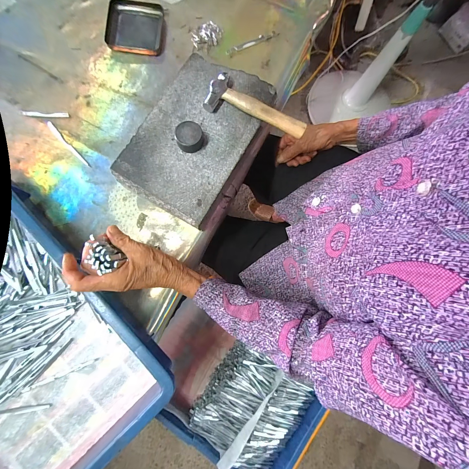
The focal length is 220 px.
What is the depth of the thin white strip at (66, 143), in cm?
37.4
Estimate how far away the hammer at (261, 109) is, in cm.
33.3
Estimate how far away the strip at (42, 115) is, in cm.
38.8
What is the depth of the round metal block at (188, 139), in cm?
32.3
